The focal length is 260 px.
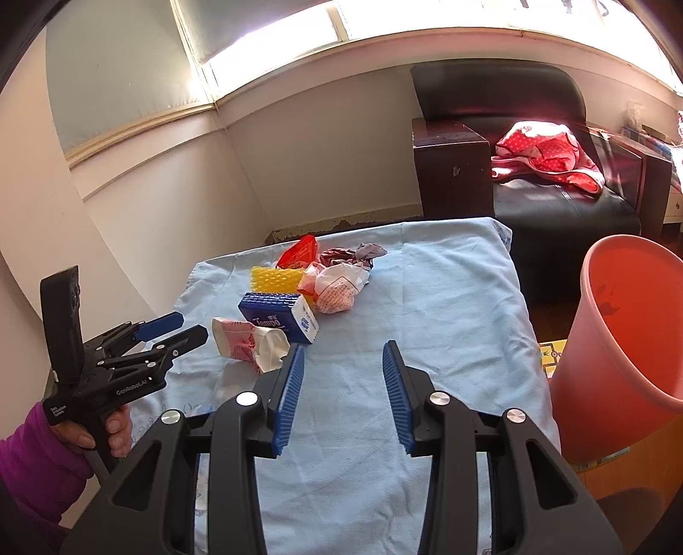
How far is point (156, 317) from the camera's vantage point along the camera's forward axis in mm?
620

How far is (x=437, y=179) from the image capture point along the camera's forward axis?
0.547 meters

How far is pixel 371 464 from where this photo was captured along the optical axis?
6.08 inches

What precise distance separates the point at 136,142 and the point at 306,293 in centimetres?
101.1

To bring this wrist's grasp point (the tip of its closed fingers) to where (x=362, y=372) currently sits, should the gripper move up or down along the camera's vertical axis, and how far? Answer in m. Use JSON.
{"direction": "down", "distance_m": 0.044}

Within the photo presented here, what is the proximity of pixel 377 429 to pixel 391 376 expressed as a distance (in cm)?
10.0

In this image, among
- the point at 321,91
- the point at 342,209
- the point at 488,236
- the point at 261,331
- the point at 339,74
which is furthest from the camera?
the point at 342,209

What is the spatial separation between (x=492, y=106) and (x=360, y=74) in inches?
23.36

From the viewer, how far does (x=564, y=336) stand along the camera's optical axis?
0.571 metres

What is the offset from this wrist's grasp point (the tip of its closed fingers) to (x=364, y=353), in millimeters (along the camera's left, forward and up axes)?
(-19, 111, -30)

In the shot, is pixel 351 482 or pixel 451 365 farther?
pixel 451 365

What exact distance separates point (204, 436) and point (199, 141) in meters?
1.387

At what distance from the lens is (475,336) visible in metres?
0.211

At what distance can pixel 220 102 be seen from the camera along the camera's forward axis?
1035mm

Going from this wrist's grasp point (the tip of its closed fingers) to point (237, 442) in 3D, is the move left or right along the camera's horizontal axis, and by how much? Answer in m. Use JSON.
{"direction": "left", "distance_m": 0.029}

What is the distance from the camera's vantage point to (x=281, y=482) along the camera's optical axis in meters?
0.156

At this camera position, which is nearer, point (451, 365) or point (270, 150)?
point (451, 365)

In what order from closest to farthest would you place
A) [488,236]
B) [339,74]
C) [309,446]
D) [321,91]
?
[309,446] < [488,236] < [339,74] < [321,91]

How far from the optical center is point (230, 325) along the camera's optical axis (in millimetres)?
253

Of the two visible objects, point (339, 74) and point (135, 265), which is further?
point (339, 74)

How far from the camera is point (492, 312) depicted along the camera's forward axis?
218 millimetres

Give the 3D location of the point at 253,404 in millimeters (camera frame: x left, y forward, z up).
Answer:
(28, 72, -38)

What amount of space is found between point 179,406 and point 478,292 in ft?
1.165

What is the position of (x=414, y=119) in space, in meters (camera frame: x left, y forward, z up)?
(-0.323, 0.989, 0.725)

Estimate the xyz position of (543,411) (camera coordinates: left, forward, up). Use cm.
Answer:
(-14.1, 12.8, -9.1)

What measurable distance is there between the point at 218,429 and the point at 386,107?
130.3cm

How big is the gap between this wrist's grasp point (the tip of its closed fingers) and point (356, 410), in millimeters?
95
